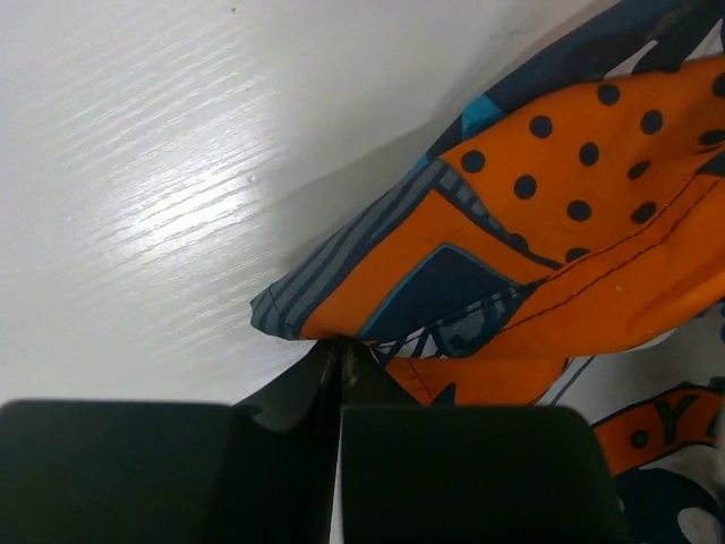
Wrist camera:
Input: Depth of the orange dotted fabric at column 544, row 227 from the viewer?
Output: approx. 13.2 centimetres
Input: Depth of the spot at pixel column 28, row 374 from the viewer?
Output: approx. 15.4 centimetres
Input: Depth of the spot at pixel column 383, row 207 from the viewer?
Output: approx. 13.1 centimetres
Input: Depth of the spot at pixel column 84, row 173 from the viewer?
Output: approx. 13.2 centimetres
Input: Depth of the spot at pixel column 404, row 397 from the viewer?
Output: approx. 8.8 centimetres
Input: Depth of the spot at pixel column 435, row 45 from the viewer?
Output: approx. 12.7 centimetres
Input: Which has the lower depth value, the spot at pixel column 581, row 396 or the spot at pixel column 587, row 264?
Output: the spot at pixel column 587, row 264
